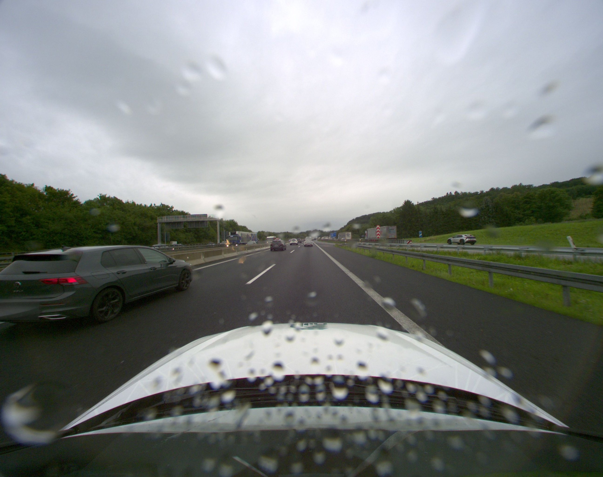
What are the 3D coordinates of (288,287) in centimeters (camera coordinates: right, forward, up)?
(-56, 714, -157)

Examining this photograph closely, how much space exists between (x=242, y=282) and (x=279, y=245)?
20728mm

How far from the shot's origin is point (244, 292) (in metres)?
6.51

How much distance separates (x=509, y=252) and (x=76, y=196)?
69.8m

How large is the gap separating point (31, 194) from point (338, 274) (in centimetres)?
6044

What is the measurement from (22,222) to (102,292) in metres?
52.5

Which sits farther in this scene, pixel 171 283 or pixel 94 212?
pixel 94 212

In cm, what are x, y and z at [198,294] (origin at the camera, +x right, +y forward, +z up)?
(-307, 644, -161)

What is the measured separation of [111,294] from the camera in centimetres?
441

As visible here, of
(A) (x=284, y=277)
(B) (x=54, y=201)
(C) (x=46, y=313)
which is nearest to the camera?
(C) (x=46, y=313)

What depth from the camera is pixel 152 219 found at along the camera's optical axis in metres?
66.9

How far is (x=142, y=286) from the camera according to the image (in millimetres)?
5249

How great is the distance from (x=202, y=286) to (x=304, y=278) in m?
3.62

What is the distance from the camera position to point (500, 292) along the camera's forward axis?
6.11 meters

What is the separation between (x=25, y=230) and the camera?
117 ft

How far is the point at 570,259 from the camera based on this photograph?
9752 mm

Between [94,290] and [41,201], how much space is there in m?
56.0

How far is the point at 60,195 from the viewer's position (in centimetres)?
4492

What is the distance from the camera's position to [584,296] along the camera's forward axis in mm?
5626

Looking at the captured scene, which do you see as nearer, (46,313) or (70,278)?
(46,313)

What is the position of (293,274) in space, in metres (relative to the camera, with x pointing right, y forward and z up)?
(-0.53, 9.78, -1.58)

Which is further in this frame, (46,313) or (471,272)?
(471,272)

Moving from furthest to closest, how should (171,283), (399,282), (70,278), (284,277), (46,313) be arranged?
(284,277), (399,282), (171,283), (70,278), (46,313)
